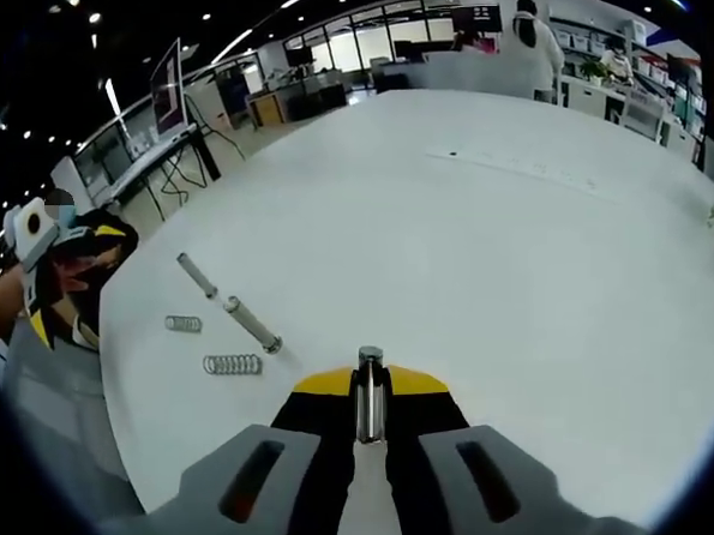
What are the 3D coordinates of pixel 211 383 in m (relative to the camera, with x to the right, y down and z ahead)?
(-0.121, 0.097, 0.170)

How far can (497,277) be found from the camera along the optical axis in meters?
0.18

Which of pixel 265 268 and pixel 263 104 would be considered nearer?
pixel 265 268

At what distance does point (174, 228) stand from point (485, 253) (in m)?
0.53

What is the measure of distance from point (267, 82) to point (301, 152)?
5.35 meters

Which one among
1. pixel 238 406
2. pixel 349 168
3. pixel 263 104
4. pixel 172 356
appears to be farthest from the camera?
pixel 263 104

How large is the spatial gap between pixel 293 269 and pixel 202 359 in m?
0.13

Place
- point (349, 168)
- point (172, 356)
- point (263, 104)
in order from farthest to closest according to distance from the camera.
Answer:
point (263, 104) > point (349, 168) > point (172, 356)

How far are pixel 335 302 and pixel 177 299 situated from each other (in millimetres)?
213

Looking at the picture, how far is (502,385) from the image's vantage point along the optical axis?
12.6cm

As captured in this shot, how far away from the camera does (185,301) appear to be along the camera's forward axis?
0.816ft

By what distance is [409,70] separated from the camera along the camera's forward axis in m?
3.38

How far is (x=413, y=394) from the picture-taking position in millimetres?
82

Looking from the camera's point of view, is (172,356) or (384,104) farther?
(384,104)

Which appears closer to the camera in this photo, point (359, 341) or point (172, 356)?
point (359, 341)

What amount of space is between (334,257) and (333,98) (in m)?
5.32

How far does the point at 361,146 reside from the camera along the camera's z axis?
43.6cm

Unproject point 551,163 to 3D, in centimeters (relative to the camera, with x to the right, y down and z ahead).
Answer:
(29.7, -15.6, 28.0)

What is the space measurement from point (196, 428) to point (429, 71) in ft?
4.10

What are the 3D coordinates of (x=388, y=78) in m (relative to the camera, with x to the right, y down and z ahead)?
(0.572, -3.534, 3.782)

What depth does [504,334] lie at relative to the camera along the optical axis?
149 mm

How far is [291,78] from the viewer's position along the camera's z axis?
4.04 meters

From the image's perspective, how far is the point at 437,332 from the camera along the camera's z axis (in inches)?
6.47
